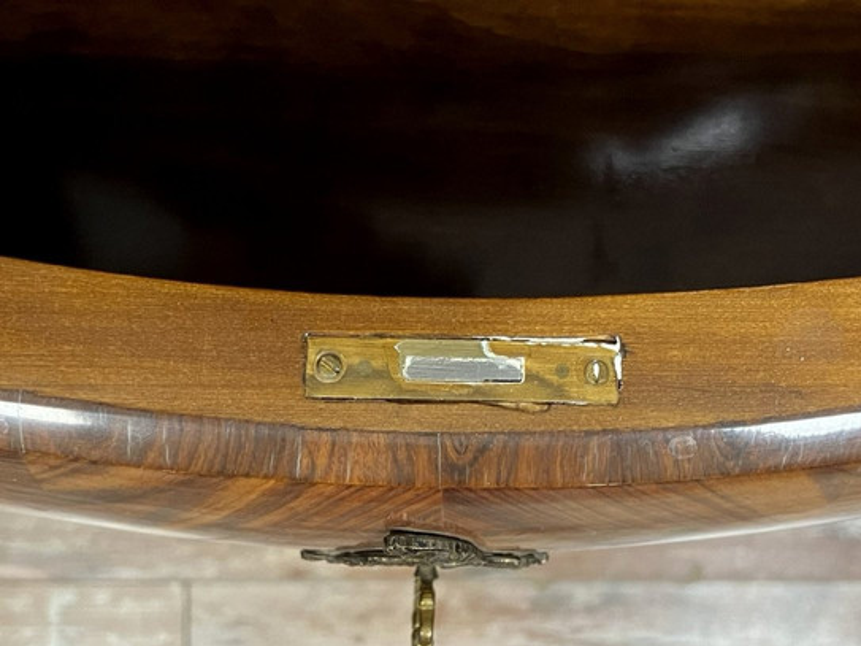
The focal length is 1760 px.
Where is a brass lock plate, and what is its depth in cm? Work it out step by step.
Position in the image: (463, 369)
Edge pixels: (305, 365), (619, 372)
Size in the image = √((619 - 305)² + (372 - 365)²) = 314 px
Actual size ≈ 7.0 cm
Depth = focal length × actual size / size in the image = 1760 × 7.0 / 314 = 39.2 cm
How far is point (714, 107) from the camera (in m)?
0.560
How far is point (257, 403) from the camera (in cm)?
39.1
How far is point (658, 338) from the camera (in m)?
0.396
